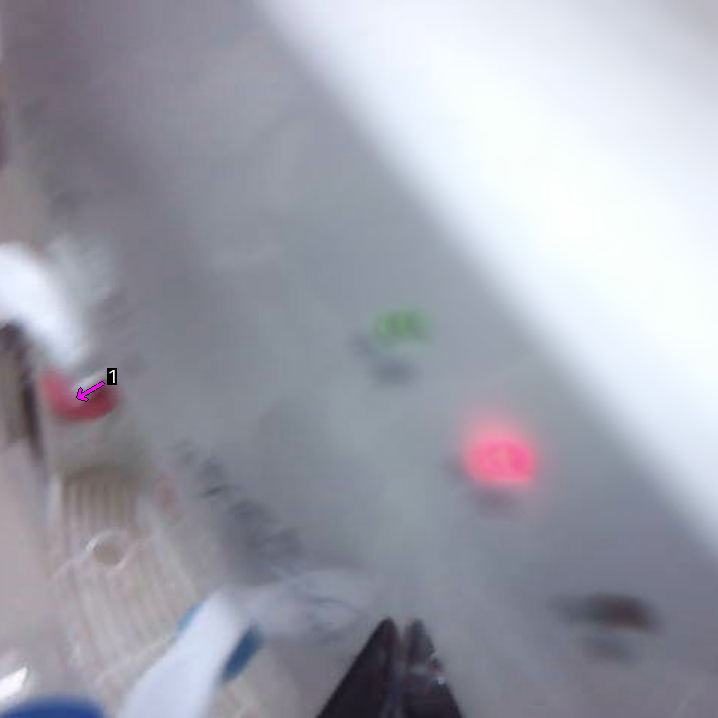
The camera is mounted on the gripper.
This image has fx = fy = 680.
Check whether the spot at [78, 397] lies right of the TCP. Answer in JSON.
{"estimate": false}
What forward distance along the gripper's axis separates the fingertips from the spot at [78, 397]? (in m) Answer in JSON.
{"estimate_m": 0.130}
